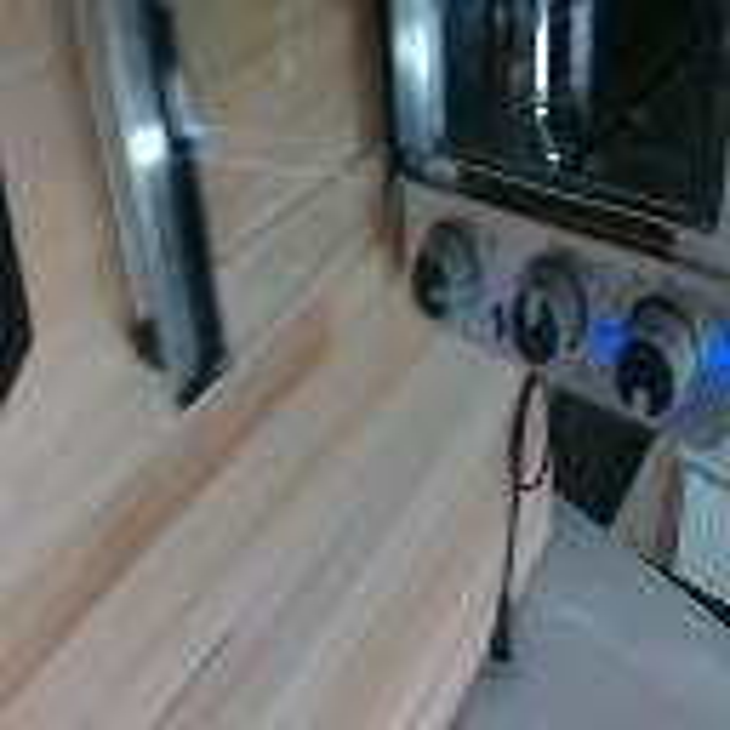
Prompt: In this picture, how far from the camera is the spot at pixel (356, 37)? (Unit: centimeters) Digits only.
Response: 39.1

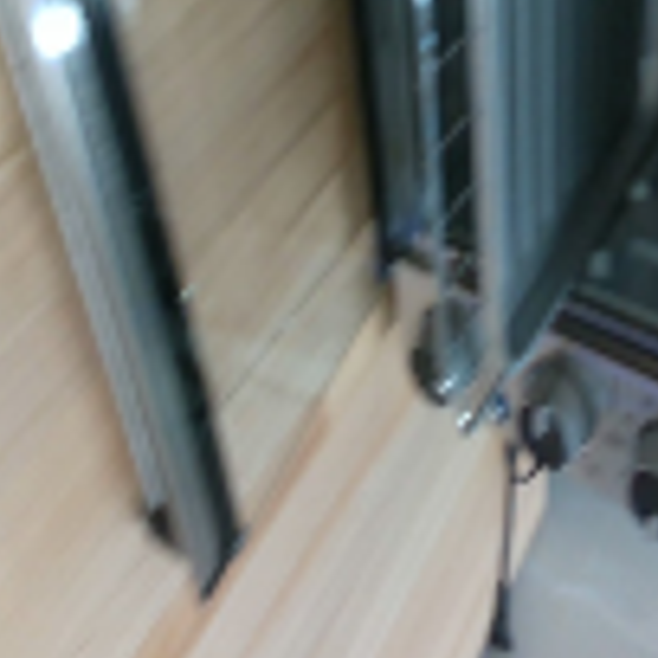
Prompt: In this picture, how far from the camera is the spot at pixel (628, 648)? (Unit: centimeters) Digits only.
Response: 81.3

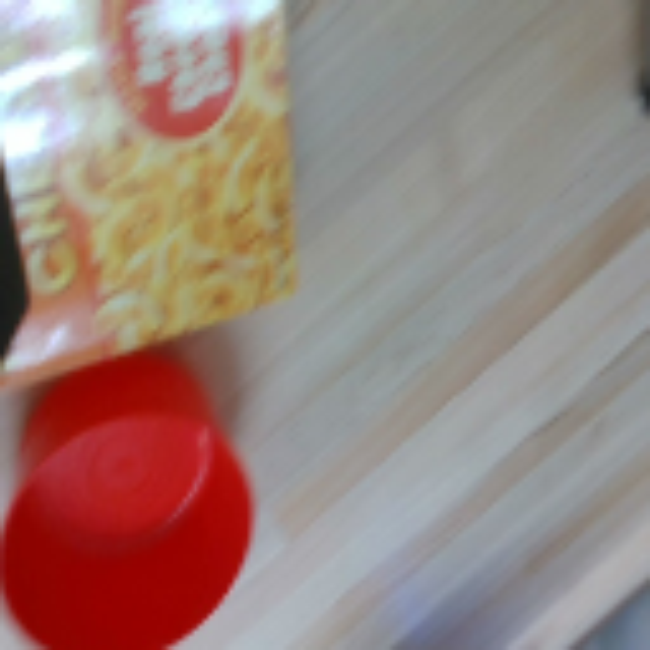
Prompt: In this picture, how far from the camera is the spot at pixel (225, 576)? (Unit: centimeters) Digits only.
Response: 32.6

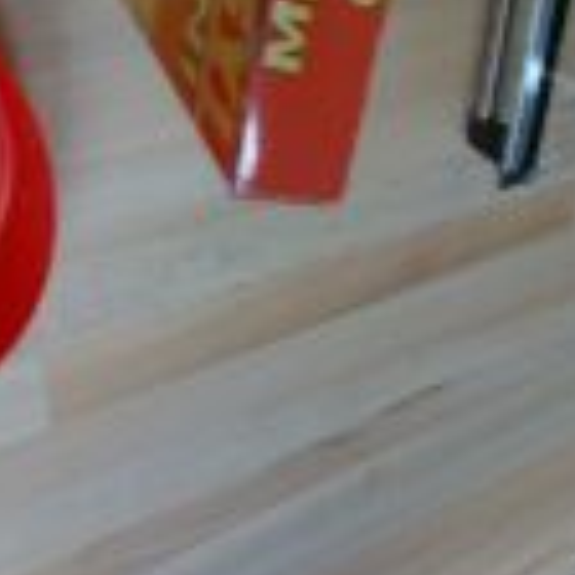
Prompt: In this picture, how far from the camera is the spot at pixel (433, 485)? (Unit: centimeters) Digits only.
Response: 55.1

